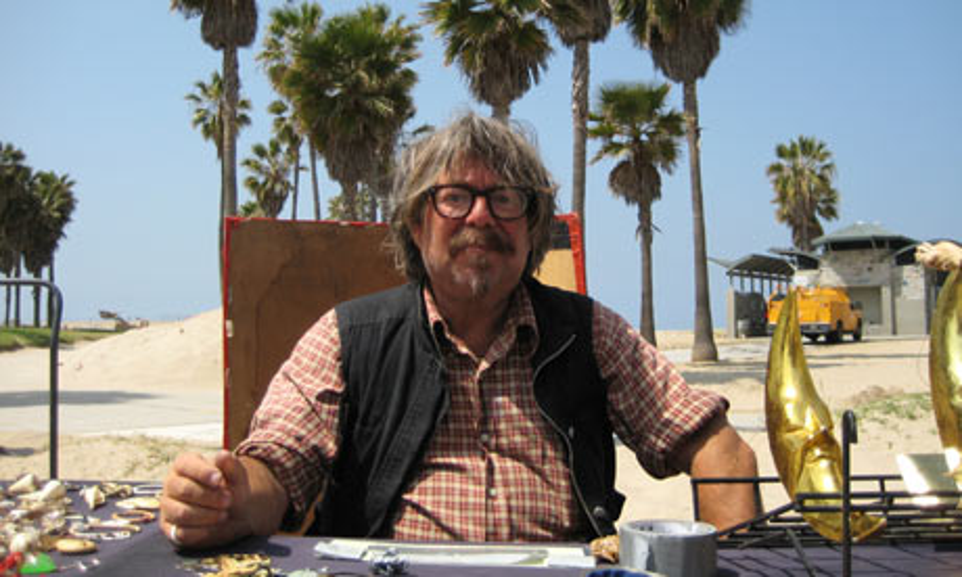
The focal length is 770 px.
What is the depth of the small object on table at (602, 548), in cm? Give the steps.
Edge pixels: (590, 548), (619, 548)
True span ≈ 4.7 cm
Span in pixels = 619 − 590 = 29 px
Distance = focal length × true span ÷ span in pixels = 770 × 4.7 ÷ 29 = 124.8 cm
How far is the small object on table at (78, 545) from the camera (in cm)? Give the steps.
Edge pixels: (53, 546), (97, 546)
True span ≈ 7.3 cm
Span in pixels = 97 − 53 = 44 px
Distance = focal length × true span ÷ span in pixels = 770 × 7.3 ÷ 44 = 127.8 cm
